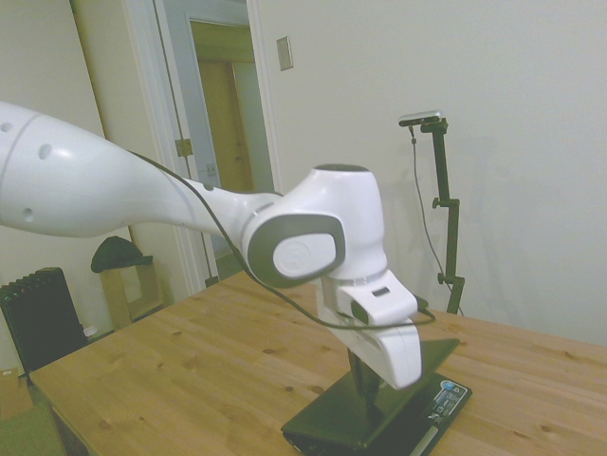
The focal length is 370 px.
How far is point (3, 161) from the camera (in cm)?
30.0
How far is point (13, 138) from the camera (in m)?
0.305
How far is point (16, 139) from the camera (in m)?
0.306
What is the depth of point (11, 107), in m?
0.324
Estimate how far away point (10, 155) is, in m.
0.302
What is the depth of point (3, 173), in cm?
30.1
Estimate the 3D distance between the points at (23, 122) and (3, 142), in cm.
2.6
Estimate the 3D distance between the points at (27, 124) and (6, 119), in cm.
1.5
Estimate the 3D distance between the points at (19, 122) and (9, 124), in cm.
0.8
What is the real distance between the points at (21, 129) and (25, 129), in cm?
0.3
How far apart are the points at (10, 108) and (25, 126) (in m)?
0.026
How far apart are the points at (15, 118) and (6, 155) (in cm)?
3.7
